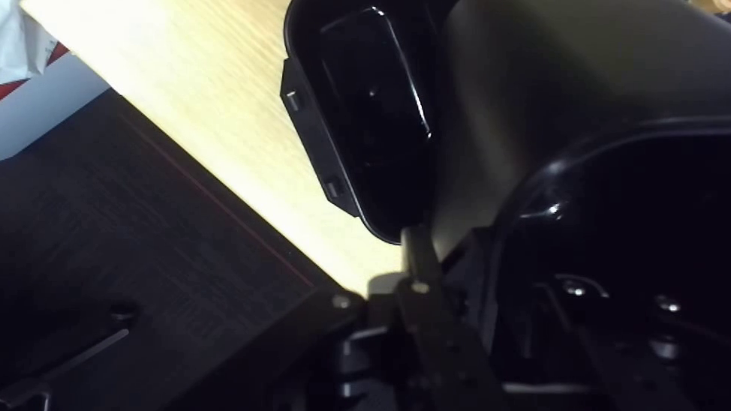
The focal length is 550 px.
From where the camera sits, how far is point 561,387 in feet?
0.32

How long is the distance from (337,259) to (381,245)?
0.155 feet

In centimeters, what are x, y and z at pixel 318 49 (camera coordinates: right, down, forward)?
(-4.3, -14.3, 50.1)

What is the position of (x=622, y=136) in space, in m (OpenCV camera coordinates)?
(0.058, -0.016, 0.124)

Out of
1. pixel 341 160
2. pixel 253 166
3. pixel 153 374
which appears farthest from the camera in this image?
pixel 153 374

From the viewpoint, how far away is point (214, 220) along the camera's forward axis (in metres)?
1.28

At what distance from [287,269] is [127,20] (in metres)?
0.90

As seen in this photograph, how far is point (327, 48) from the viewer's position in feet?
1.66

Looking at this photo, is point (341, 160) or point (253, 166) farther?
point (253, 166)

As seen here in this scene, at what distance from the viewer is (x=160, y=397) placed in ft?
4.53

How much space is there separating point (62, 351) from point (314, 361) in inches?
50.64

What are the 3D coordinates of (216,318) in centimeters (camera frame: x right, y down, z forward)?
(-36.2, 27.5, 134.6)

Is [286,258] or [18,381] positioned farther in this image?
[286,258]

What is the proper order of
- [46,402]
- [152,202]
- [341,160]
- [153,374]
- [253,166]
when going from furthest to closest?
[153,374] → [152,202] → [46,402] → [253,166] → [341,160]

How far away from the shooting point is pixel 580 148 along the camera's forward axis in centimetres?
12.5

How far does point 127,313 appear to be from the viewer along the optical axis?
4.276 ft

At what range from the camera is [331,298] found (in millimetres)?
120

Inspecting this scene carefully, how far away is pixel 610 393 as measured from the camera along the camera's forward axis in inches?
3.44

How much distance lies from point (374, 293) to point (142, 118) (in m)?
1.19

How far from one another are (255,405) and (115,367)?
1.43m

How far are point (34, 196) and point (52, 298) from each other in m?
0.24

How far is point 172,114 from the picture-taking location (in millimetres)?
506

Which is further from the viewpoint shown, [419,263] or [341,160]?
[341,160]
